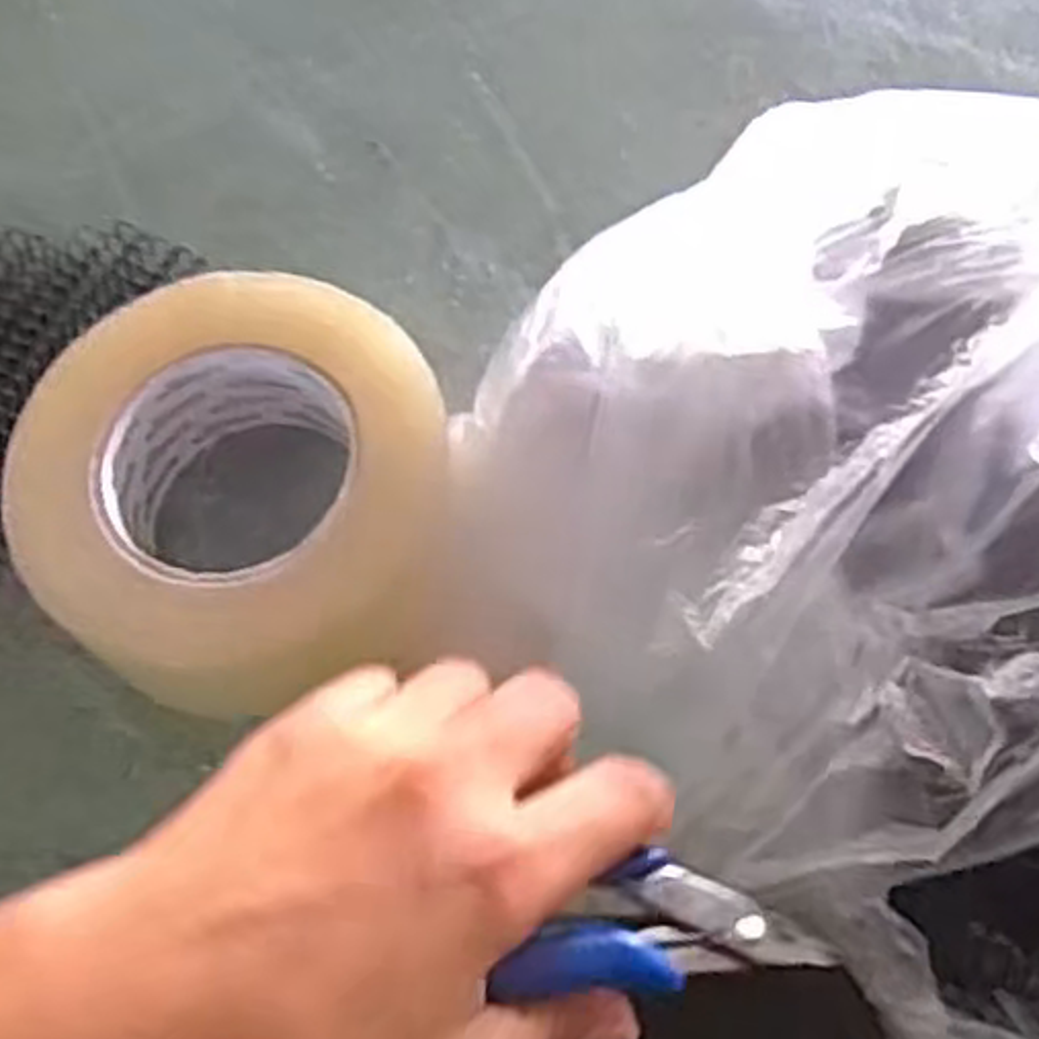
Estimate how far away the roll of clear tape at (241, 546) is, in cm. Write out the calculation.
Opposite edges: (1, 495), (453, 495)
Real size ≈ 14.0 cm
Size in pixels = 453 - 1 = 452 px
Focal length ≈ 1390 px
Distance = focal length * real size / size in pixels = 1390 * 14.0 / 452 = 43.1 cm
